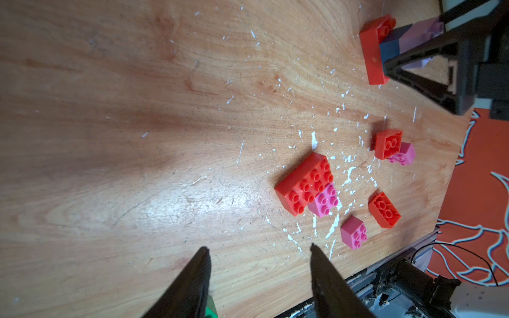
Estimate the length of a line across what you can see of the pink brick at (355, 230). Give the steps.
True size ~ 4.1 cm
Edge pixels: (345, 243), (363, 222)
Size in pixels = sqrt((363 - 345)**2 + (243 - 222)**2) = 28 px
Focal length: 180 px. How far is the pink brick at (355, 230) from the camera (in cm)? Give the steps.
Distance = focal length * true size / size in pixels = 180 * 4.1 / 28 = 26.4 cm
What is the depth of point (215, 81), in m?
0.137
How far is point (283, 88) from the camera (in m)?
0.169
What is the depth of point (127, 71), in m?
0.110
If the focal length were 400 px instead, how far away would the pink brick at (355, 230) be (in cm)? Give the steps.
Distance = focal length * true size / size in pixels = 400 * 4.1 / 28 = 58.6 cm
